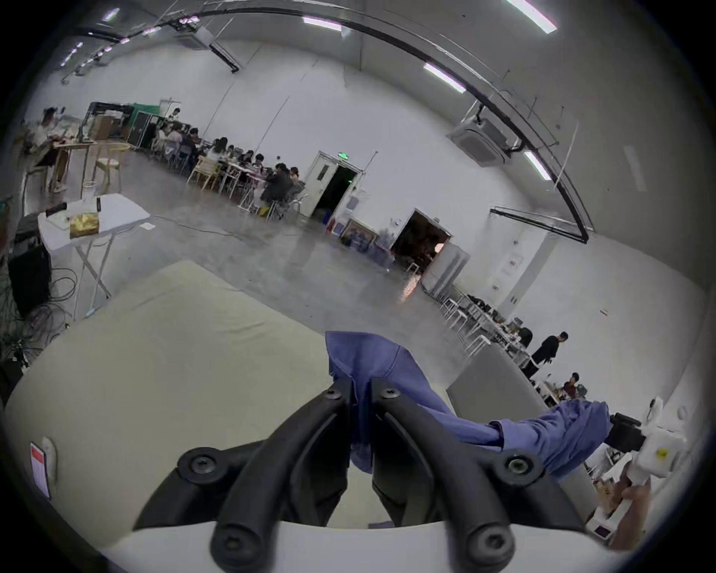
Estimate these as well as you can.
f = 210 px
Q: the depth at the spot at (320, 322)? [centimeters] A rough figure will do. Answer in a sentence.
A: From where the picture was taken, the spot at (320, 322) is about 223 cm away.
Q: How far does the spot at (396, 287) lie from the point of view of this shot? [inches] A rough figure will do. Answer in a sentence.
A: From where the picture was taken, the spot at (396, 287) is about 206 in away.
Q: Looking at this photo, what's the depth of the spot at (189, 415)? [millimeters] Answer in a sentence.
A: The z-distance from the camera to the spot at (189, 415) is 441 mm.
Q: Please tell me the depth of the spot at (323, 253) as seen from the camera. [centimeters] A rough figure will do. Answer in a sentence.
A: The camera is separated from the spot at (323, 253) by 436 cm.
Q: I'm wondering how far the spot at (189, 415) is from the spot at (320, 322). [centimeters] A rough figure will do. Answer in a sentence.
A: The spot at (189, 415) lies at a distance from the spot at (320, 322) of about 179 cm.
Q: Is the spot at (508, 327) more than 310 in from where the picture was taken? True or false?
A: False.
